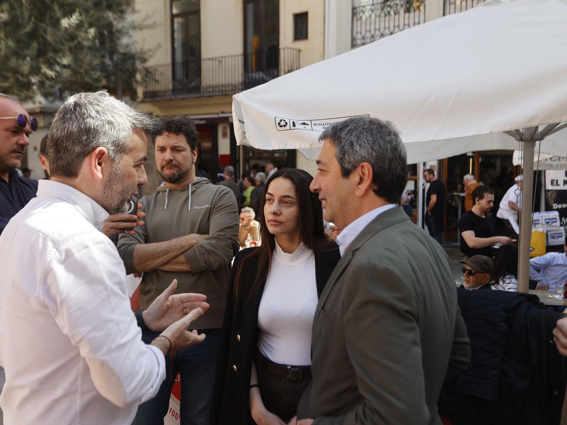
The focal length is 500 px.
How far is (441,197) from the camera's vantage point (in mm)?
12278

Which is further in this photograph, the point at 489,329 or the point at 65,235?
the point at 489,329

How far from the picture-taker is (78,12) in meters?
12.4

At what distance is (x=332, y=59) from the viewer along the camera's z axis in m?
3.36

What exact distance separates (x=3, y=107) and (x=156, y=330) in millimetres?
1529

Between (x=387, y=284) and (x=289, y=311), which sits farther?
(x=289, y=311)

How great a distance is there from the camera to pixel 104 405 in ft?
5.13

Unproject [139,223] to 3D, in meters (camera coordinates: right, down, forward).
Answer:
(-0.71, 0.06, 2.46)

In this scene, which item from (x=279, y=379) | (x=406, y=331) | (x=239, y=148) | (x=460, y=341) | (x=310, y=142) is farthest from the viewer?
(x=239, y=148)

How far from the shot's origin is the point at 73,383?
1.51 m

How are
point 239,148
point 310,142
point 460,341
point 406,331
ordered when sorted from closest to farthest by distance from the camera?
point 406,331 < point 460,341 < point 310,142 < point 239,148

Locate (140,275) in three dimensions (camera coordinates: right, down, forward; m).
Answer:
(-0.87, 0.38, 3.04)

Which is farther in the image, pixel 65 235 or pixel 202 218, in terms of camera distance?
pixel 202 218

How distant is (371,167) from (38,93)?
14.8m

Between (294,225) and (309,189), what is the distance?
7.7 inches

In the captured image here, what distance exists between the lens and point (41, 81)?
1267 cm

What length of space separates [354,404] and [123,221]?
4.70 feet

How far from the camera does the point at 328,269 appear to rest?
240cm

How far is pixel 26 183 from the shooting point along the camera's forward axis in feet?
9.36

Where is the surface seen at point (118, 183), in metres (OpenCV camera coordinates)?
(-0.55, -0.10, 1.67)

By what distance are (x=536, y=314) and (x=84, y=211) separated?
2.05 metres

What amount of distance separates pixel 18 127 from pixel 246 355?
5.59 ft

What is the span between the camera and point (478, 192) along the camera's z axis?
6.86m
